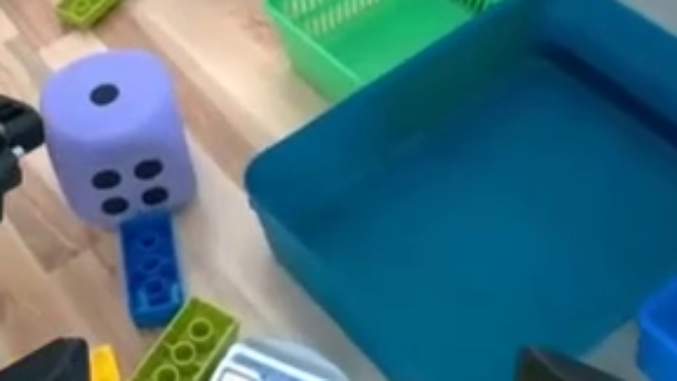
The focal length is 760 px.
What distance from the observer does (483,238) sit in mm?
471

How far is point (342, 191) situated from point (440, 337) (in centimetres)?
11.3

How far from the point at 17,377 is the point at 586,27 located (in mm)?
481

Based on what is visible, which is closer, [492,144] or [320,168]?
[320,168]

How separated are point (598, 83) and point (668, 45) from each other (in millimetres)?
58

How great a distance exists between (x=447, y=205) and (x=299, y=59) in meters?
0.143

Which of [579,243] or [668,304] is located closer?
[668,304]

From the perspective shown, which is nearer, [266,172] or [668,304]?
[668,304]

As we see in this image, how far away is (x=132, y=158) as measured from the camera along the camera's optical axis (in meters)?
0.425

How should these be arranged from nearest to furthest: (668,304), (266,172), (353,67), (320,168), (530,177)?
1. (668,304)
2. (266,172)
3. (320,168)
4. (530,177)
5. (353,67)

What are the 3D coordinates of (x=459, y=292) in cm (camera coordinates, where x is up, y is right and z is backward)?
(-5.9, 6.8, -45.0)

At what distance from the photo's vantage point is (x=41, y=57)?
1.863ft

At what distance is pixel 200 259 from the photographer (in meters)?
0.461

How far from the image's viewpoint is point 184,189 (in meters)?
0.462

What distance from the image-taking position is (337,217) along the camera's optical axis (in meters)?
0.479

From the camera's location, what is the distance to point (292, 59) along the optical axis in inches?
21.26

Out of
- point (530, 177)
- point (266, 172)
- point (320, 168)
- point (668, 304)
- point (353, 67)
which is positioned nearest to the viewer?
point (668, 304)

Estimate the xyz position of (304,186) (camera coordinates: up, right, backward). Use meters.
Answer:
(0.002, -0.022, -0.461)

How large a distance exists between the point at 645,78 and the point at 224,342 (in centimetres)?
30.0

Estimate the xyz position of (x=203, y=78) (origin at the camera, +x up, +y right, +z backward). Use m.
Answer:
(0.081, -0.099, -0.551)

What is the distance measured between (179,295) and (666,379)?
0.255m

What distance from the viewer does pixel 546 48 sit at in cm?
54.1

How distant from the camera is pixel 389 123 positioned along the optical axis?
1.588 feet
